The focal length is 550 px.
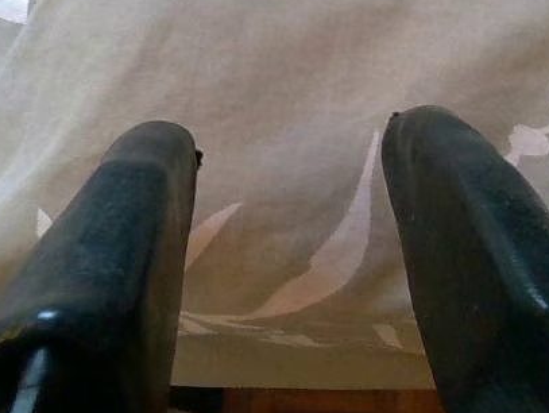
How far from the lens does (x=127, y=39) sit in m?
0.144

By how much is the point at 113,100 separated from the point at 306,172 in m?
0.055

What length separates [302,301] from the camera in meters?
0.155

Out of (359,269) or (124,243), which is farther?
(359,269)

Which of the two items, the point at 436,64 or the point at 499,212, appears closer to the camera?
the point at 499,212

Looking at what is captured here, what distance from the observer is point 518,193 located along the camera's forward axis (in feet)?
0.219

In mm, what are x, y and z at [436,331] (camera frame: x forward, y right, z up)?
(77, 23, -18)

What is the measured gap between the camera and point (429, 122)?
0.088 meters

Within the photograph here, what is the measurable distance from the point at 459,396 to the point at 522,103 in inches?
3.79

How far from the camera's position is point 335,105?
0.139m

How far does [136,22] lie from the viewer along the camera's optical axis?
14.4cm

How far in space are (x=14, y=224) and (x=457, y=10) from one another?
14.0cm

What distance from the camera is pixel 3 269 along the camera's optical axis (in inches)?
6.67

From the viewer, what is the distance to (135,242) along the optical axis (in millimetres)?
61

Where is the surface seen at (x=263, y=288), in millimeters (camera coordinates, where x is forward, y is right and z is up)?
(154, -3, -23)

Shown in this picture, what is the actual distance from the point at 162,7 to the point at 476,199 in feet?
0.352

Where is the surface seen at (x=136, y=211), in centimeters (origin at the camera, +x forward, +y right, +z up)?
(6.5, -1.6, -0.1)

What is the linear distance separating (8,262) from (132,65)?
0.075m

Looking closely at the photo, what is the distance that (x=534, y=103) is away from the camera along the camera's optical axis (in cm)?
14.0

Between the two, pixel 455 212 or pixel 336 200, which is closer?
pixel 455 212
